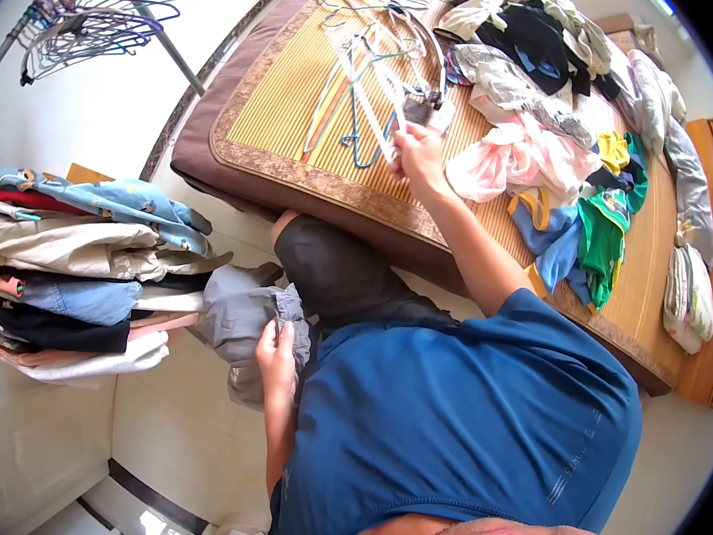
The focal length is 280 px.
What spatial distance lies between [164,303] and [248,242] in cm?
46.7

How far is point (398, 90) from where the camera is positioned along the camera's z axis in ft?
1.481

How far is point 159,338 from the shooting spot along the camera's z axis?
474 mm

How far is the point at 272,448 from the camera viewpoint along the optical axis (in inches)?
14.79

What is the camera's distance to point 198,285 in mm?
670

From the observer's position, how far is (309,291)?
0.543 meters

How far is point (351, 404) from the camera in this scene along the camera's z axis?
0.281 meters

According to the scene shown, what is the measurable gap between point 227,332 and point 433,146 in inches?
20.26

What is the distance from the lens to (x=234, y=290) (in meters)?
0.537

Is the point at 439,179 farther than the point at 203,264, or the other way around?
the point at 203,264

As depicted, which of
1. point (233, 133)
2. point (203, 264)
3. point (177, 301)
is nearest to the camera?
point (233, 133)

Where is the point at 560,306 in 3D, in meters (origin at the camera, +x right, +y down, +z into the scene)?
(0.442, 0.080, 0.481)

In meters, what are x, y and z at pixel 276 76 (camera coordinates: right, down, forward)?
(-0.163, -0.415, 0.484)

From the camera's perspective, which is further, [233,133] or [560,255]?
[233,133]

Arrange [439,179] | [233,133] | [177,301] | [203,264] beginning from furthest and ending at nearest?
[203,264]
[177,301]
[233,133]
[439,179]

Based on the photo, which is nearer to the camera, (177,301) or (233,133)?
(233,133)

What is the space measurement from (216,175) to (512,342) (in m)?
0.565

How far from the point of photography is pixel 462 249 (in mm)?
398

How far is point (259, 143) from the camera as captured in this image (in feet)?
1.580

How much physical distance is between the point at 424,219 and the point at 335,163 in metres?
0.188

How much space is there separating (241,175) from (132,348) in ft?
1.317

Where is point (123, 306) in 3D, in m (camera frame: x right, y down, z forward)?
(-0.380, 0.063, 0.339)

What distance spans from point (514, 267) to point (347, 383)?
0.955 ft
